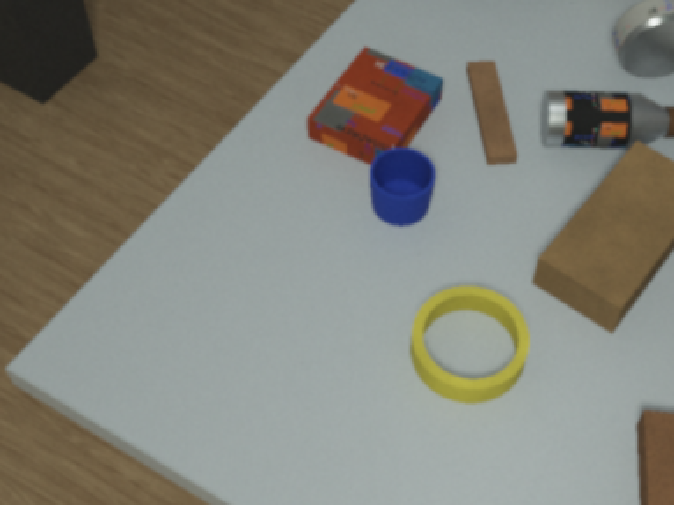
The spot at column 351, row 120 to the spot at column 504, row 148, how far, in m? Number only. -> 0.142
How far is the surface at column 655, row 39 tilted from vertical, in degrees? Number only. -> 0
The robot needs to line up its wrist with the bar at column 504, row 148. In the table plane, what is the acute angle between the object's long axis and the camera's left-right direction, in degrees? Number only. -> 85
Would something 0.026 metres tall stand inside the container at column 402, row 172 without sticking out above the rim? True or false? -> true
